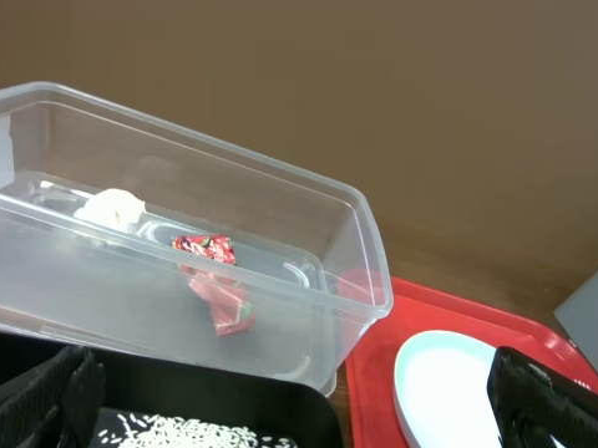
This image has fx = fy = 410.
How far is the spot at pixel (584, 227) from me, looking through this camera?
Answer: 67.6 centimeters
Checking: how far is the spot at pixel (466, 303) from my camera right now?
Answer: 46.8 centimeters
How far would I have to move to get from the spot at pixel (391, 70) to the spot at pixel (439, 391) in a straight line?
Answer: 40.3 centimeters
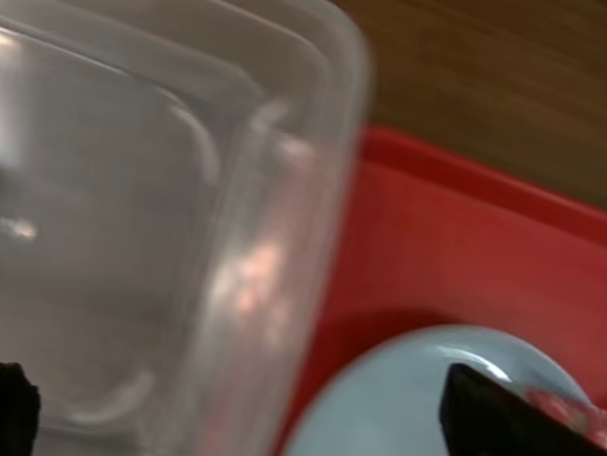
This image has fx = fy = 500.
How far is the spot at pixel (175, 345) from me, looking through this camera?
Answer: 22.3 centimeters
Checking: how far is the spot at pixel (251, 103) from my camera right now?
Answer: 22.6 centimeters
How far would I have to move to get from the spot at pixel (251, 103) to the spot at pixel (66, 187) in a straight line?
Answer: 9.1 centimeters
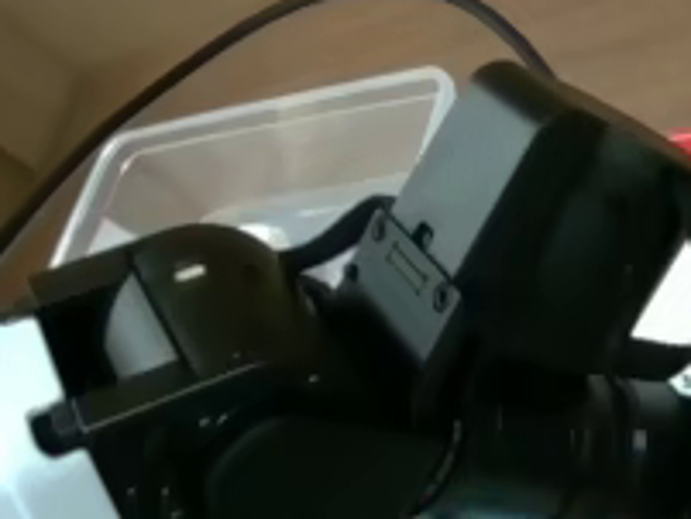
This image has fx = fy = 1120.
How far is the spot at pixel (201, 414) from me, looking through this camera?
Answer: 24.4 centimeters
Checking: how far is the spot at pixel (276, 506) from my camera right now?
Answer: 25.8 centimeters
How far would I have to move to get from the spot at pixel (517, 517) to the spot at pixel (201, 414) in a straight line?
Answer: 10.3 centimeters
